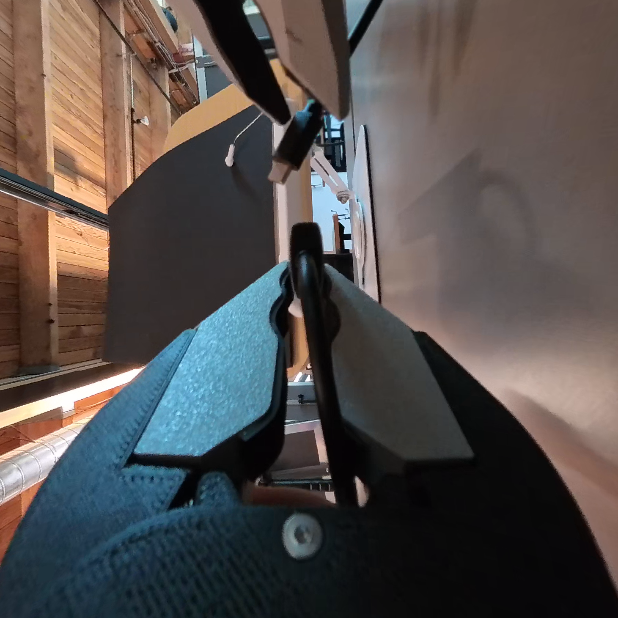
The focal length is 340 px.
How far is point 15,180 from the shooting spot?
2.45 m

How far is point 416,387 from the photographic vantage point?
0.08 metres

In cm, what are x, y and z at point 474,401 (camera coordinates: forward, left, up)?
(7.6, -3.6, -2.0)

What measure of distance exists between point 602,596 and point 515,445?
2.3cm

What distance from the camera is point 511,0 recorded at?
9.3 cm

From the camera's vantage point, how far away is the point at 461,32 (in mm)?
125

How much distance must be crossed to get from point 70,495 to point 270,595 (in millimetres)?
39

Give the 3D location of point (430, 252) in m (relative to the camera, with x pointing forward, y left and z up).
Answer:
(0.181, -0.065, 0.031)

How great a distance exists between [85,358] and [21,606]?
174.81 inches

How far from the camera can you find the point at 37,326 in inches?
115.49

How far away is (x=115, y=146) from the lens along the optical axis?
4.24 m

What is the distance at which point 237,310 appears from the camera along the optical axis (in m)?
0.10

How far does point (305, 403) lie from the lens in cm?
196.1

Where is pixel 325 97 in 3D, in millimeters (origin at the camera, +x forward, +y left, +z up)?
(106, -5, 68)

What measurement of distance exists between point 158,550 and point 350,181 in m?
0.61

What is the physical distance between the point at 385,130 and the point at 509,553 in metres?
0.29

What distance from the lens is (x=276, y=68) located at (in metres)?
0.35
